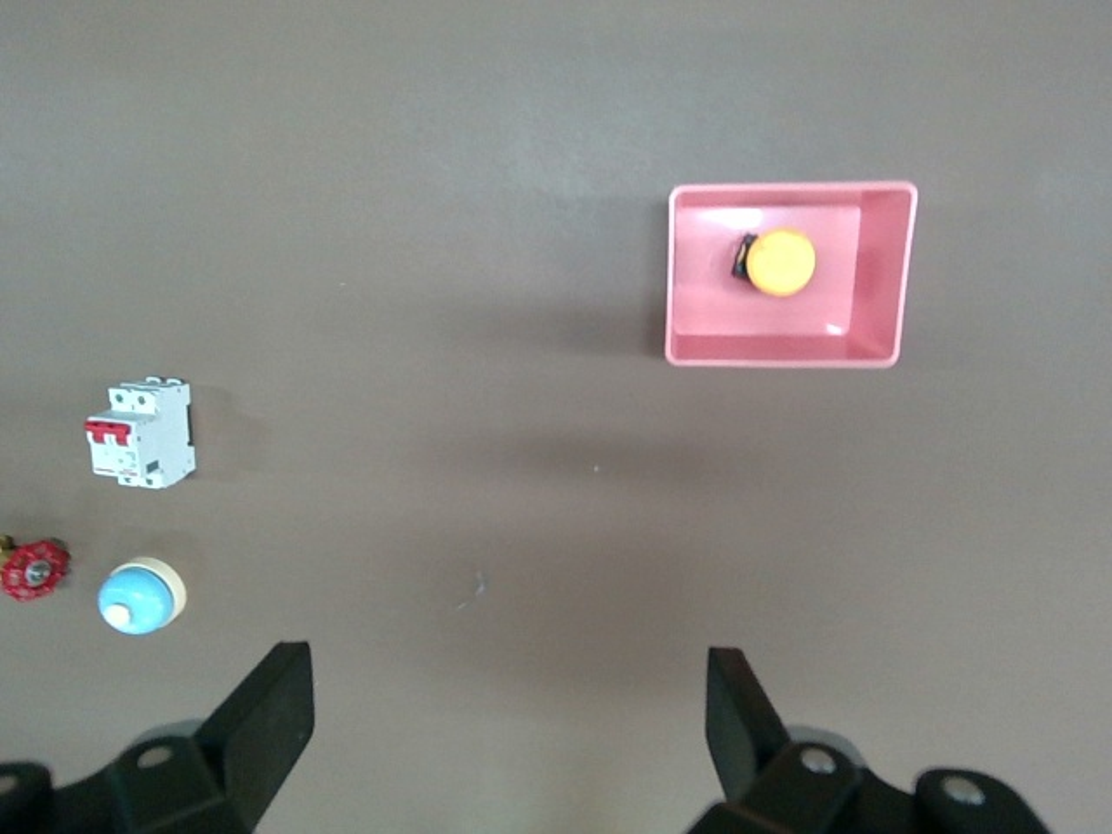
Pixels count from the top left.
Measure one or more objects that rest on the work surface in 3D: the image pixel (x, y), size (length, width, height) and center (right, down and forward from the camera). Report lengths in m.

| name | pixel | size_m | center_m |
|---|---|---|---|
| white circuit breaker | [143, 440] | [0.079, 0.041, 0.070] | [-0.313, 0.011, 0.515] |
| blue and white cap | [141, 596] | [0.055, 0.055, 0.037] | [-0.353, 0.153, 0.573] |

